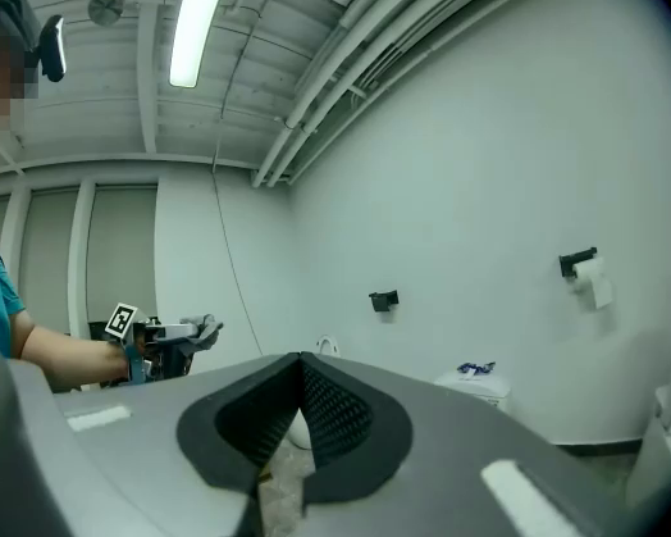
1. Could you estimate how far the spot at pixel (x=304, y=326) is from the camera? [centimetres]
Around 215.5 cm
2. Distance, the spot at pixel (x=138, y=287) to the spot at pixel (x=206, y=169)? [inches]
Around 58.8 in
